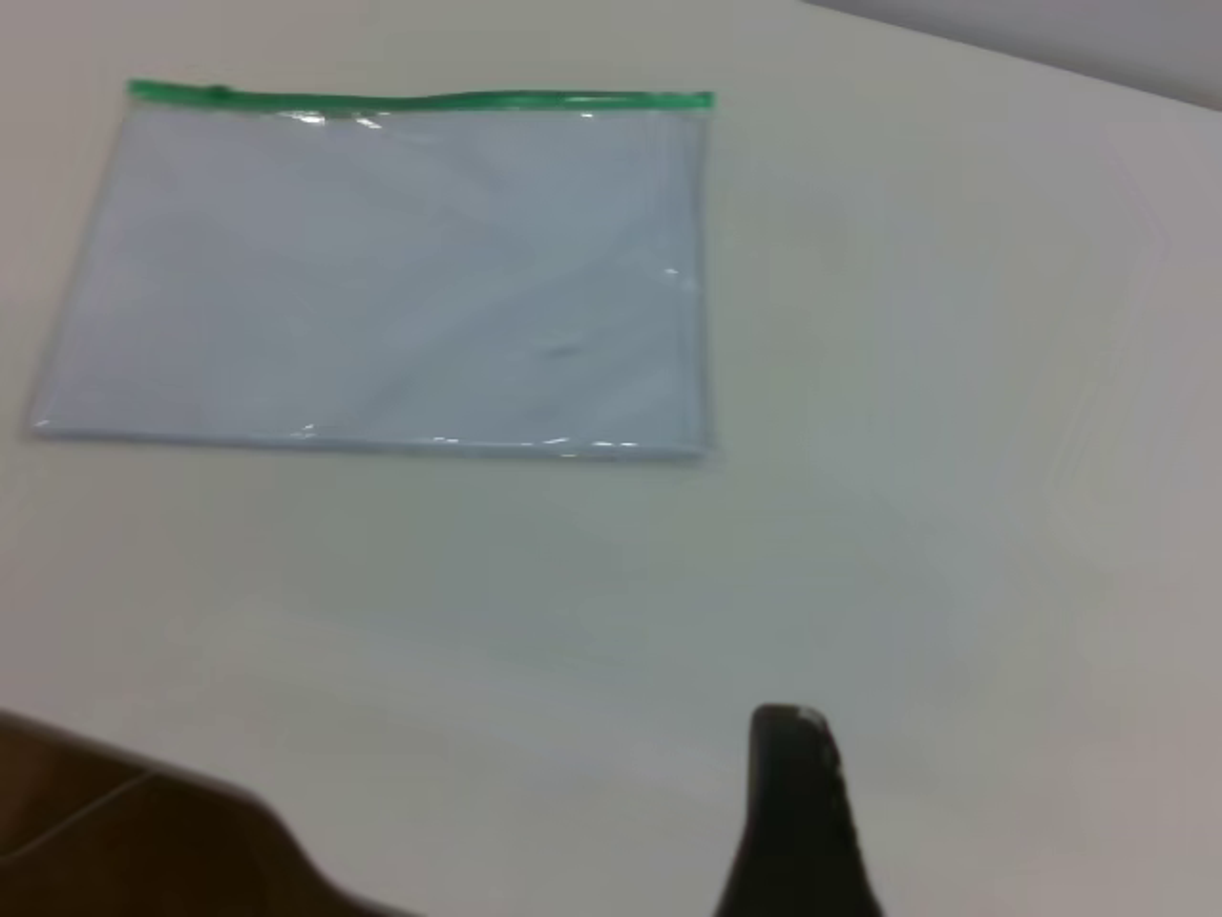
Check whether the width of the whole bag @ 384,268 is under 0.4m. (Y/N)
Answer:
Y
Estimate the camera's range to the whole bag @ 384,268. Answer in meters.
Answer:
around 0.595m
